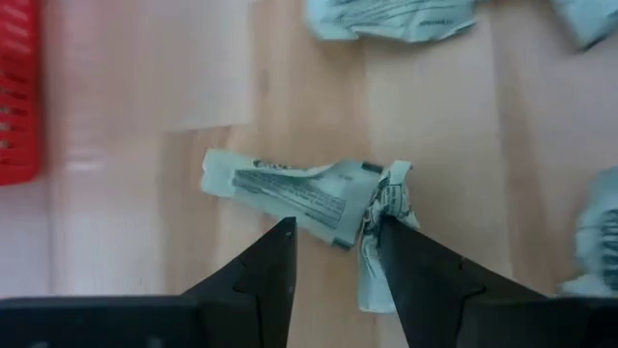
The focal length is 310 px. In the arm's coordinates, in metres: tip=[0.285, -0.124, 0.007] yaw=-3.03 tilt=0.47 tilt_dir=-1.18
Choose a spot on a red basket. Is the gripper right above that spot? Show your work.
Red basket: at (20, 151)
Spot straight below the gripper: (340, 231)
Gap right in the picture ≈ -0.131 m
Gap up in the picture ≈ 0.031 m
Picture right, in the arm's axes = (cos(yaw), sin(yaw)) = (cos(-3.03), sin(-3.03)) = (-0.994, -0.111)
Picture up, in the arm's axes = (-sin(yaw), cos(yaw)) = (0.111, -0.994)
Move = gap right × picture right + gap up × picture up = -0.131 × (-0.994, -0.111) + 0.031 × (0.111, -0.994) = (0.134, -0.016) m
New position = tip + move = (0.285, -0.124) + (0.134, -0.016) = (0.419, -0.140) m
Length of the move = √(0.134² + (-0.016)²) = 0.135 m
Lined up (within 0.02 m)? 0.135 ≥ 0.02, so no
